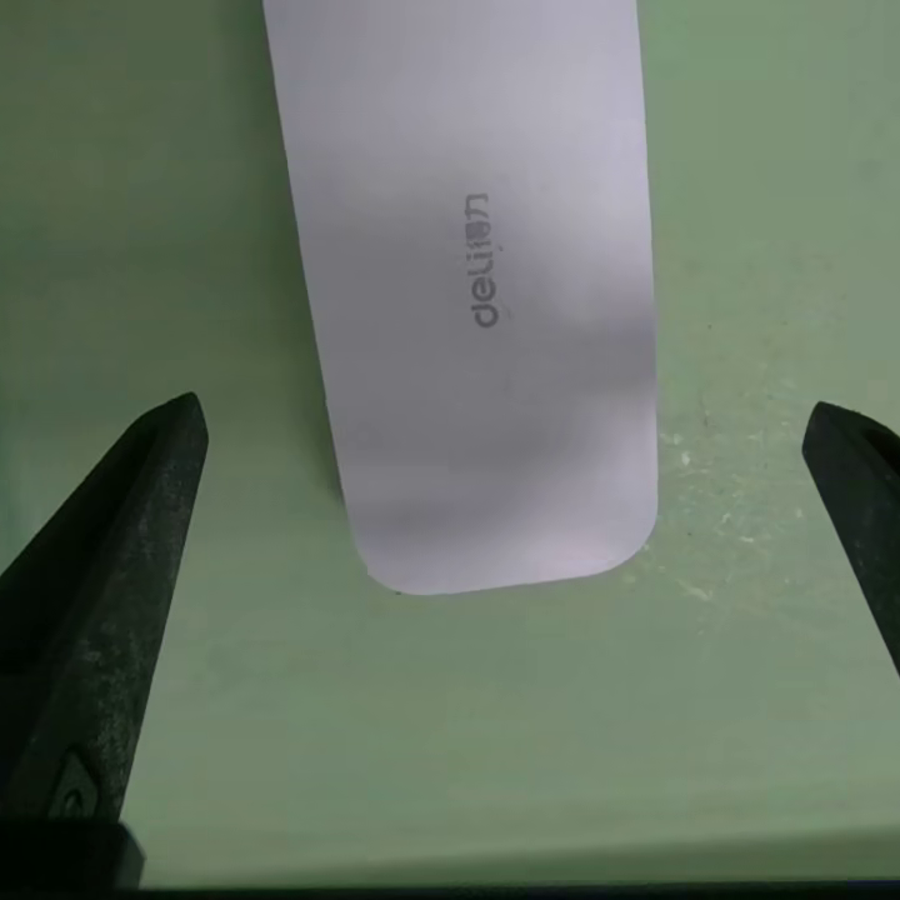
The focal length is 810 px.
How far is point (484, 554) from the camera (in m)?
0.160
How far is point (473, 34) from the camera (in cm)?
13.0
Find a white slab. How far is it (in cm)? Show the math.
Pixel: (485, 350)
Endpoints: (309, 300), (653, 275)
Size in the image = sqrt((653 - 309)^2 + (300 - 275)^2) = 345 px
True size: about 6.0 cm
Distance = focal length * true size / size in the image = 810 * 6.0 / 345 = 14.1 cm
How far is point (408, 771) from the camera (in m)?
0.204
